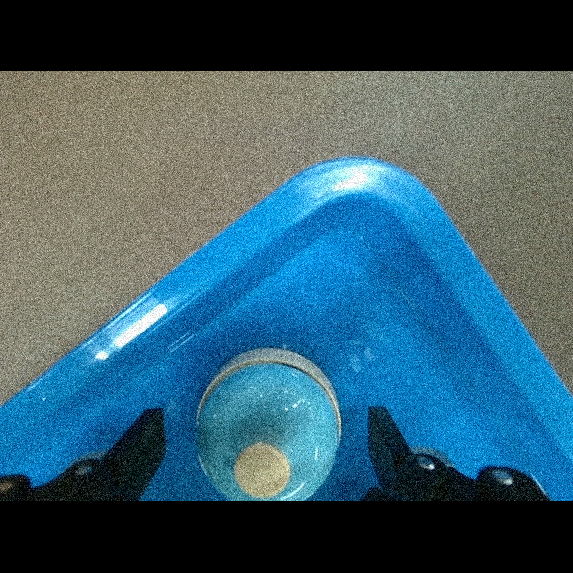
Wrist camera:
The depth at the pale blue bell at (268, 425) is 12.8 cm.
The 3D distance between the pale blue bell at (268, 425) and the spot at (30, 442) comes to 10.7 cm.
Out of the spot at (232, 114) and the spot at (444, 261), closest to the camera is the spot at (444, 261).
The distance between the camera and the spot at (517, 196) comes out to 15.1 cm.
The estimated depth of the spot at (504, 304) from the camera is 12.5 cm.
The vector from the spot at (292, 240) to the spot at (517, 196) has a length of 10.3 cm.
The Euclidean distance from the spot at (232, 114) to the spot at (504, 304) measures 13.3 cm.
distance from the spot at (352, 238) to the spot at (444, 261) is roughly 4.1 cm
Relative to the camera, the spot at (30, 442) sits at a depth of 14.8 cm.
